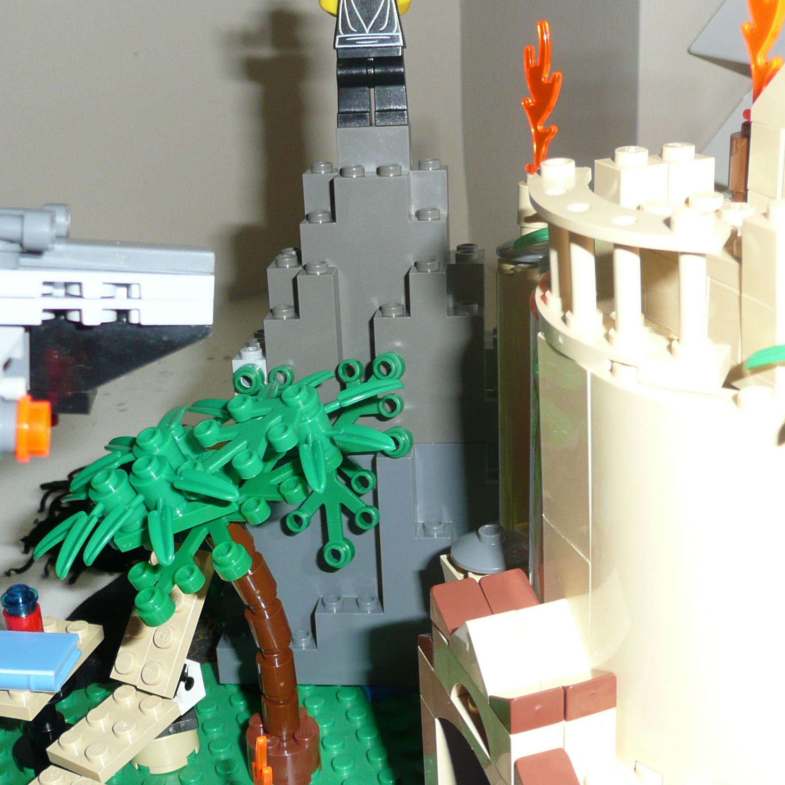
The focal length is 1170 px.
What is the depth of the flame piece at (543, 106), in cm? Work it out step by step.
Endpoints: (543, 19), (537, 171)
Real span: about 2.9 cm
Apparent span = sqrt((543 - 537)^2 + (171 - 19)^2) = 152 px
Distance from the camera = focal length * real span / apparent span = 1170 * 2.9 / 152 = 22.3 cm
